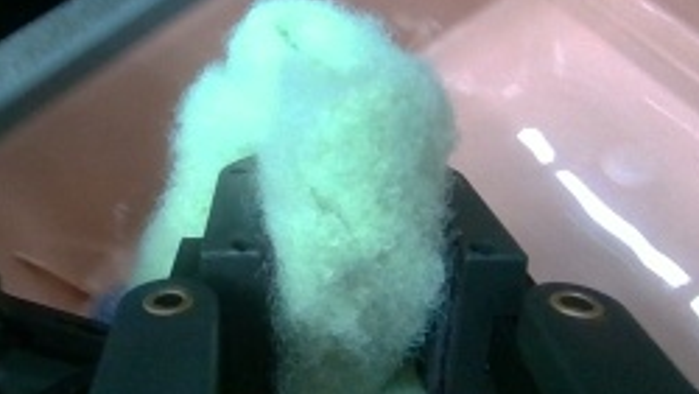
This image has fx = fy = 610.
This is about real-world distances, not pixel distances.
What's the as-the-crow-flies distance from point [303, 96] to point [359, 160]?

About 1.1 cm.

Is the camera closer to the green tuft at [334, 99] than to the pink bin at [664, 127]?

Yes.

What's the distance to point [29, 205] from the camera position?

About 19.7 cm.

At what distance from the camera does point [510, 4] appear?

About 24.7 cm.

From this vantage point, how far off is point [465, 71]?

About 23.8 cm.

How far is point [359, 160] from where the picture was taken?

About 7.4 cm.

